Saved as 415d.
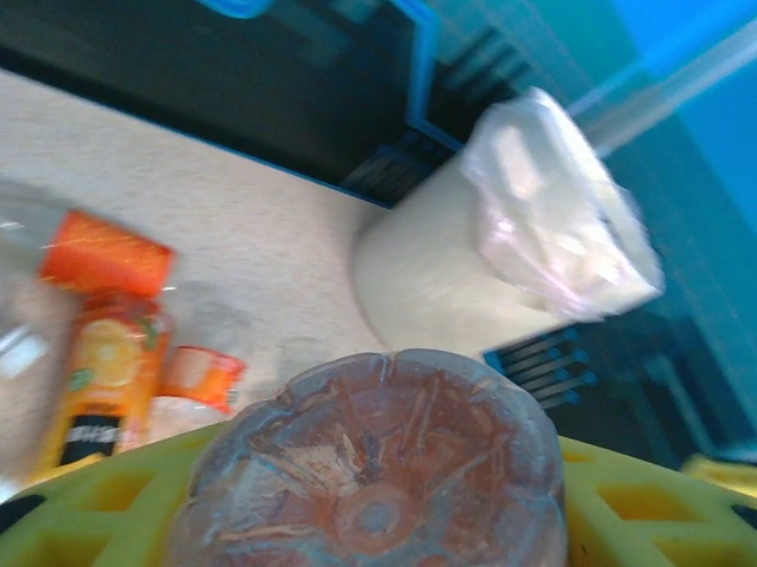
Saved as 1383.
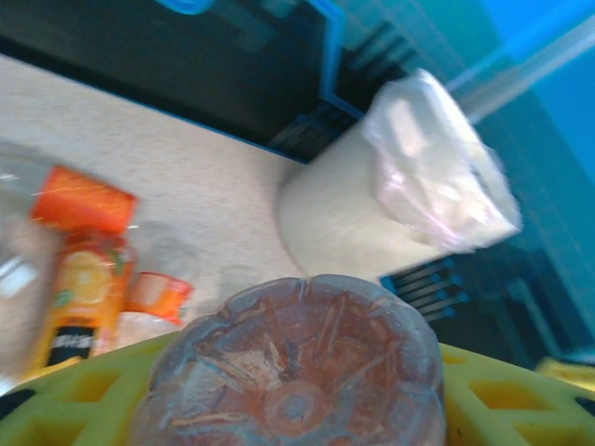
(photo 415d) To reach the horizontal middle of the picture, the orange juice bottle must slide right.
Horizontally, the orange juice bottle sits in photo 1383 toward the left.
